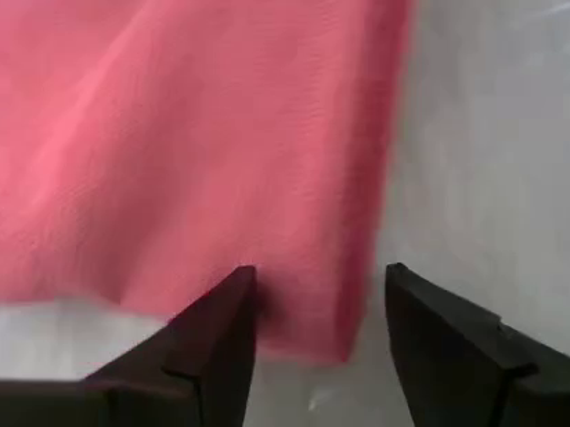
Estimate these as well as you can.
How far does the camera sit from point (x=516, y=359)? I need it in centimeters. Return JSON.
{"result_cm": 6.3}
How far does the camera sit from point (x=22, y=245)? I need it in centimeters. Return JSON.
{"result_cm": 12.2}
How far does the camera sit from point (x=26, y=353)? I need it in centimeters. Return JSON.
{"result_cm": 12.4}
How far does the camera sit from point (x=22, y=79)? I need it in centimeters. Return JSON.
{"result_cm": 14.4}
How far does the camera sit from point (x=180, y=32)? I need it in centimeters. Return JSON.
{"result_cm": 13.2}
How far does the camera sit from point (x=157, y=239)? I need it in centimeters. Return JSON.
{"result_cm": 12.3}
